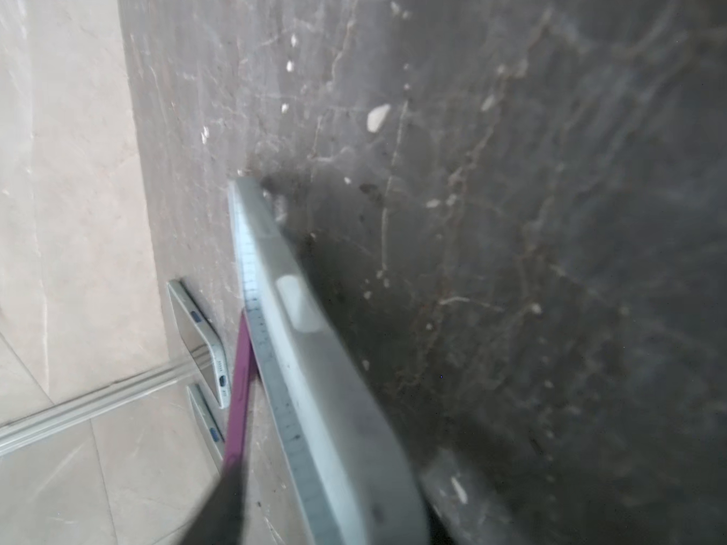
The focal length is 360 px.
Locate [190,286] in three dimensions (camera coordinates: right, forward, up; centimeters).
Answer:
(-17.7, 34.6, -1.3)

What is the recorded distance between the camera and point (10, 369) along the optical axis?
1.723ft

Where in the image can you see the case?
(315, 399)

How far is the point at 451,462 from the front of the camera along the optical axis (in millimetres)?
109

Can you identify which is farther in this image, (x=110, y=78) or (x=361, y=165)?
(x=110, y=78)

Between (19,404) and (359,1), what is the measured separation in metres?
0.864

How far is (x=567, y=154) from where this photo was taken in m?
0.067

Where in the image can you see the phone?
(240, 388)

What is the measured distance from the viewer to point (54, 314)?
0.503 meters

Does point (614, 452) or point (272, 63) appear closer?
point (614, 452)

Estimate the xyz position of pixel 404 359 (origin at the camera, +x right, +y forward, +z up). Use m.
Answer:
(0.012, 0.114, -0.025)

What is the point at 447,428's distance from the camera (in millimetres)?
107

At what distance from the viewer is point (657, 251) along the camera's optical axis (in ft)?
0.200

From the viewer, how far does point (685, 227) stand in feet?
0.190

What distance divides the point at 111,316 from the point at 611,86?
28.06 inches

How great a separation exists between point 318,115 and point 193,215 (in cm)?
19.6

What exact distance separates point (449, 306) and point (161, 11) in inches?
9.61

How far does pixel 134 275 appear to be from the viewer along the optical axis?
0.546m

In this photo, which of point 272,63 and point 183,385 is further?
point 183,385
